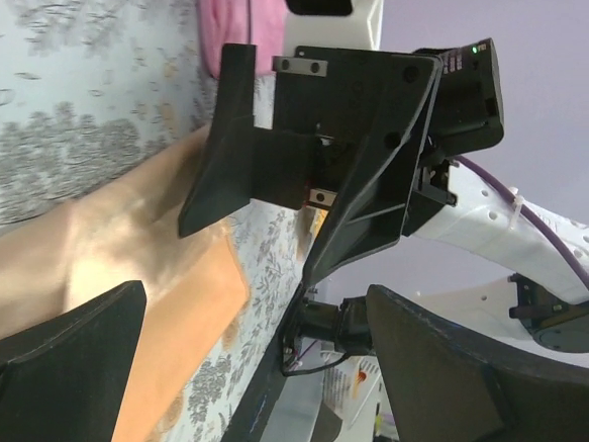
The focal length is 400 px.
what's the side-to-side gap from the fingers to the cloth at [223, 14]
23 millimeters left to line up with the cloth at [223, 14].
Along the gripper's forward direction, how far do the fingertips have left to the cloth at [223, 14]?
That'd be 212 millimeters.
